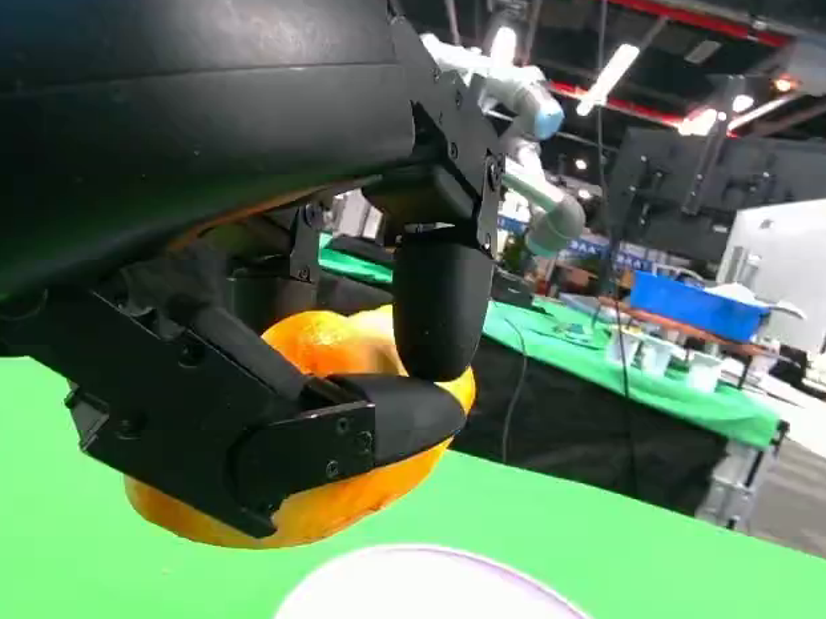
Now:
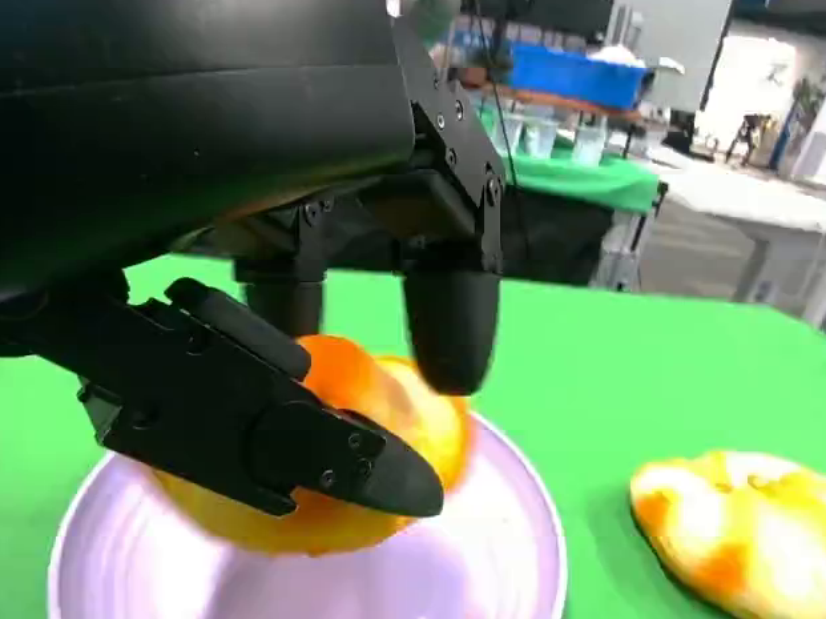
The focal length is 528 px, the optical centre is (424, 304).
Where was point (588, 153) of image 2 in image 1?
[703, 379]
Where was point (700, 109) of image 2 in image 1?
[820, 352]
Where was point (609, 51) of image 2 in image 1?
[727, 287]
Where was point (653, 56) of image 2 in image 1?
[771, 297]
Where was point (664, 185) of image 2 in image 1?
[785, 424]
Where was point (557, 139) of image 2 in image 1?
[672, 360]
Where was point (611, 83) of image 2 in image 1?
[728, 316]
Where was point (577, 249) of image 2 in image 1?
[685, 473]
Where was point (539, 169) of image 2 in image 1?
[652, 385]
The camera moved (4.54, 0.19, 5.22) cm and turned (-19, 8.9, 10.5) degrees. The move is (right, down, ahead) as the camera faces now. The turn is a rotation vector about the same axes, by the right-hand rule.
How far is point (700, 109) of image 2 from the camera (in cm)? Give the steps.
In image 1: (820, 352)
Lens distortion: small
With the camera's turn undone = (820, 352) rotated by (19, -8.9, -10.5) degrees = (705, 116)
Disparity in y = 116 - 109 = 7 px, too small to triangulate
Estimated depth ~ 106.3 cm
